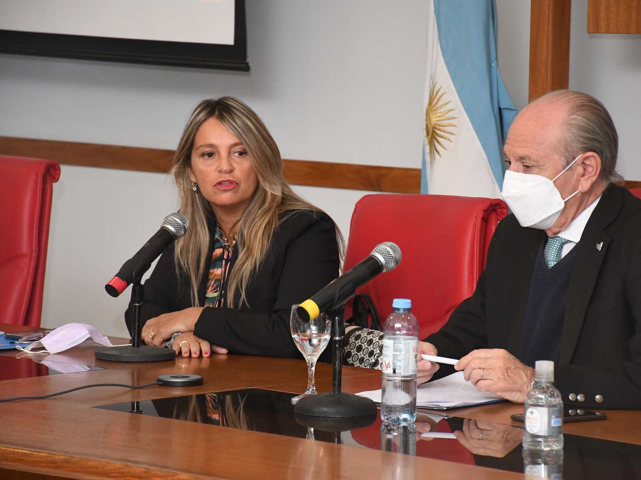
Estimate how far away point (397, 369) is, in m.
5.759
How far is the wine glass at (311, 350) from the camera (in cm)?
603.5
